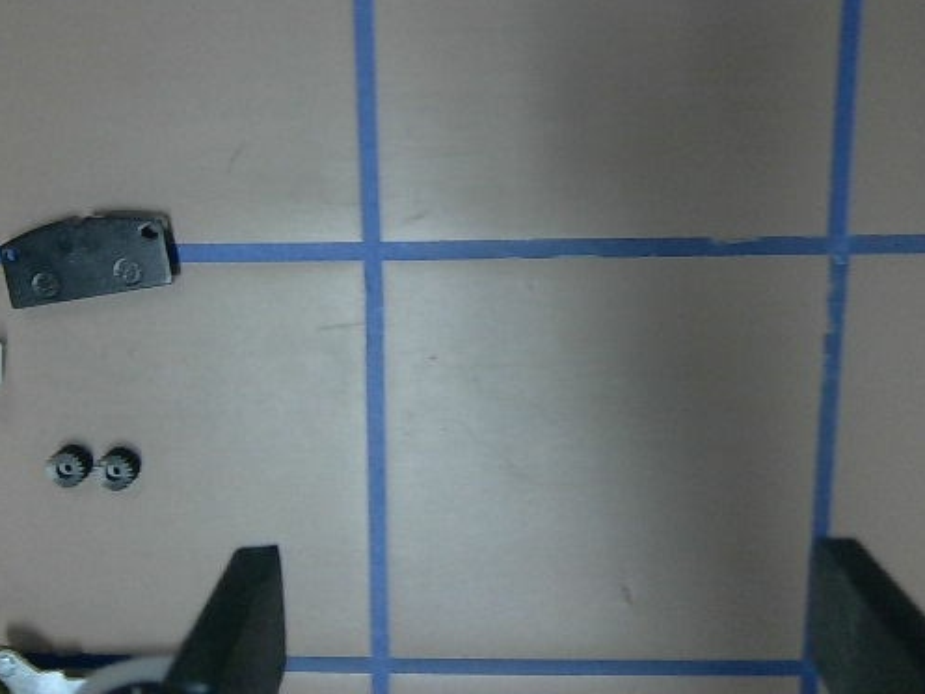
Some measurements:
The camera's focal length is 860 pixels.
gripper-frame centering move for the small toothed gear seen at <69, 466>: 24 centimeters left and 10 centimeters down.
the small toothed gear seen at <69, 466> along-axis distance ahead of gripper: 31 centimeters.
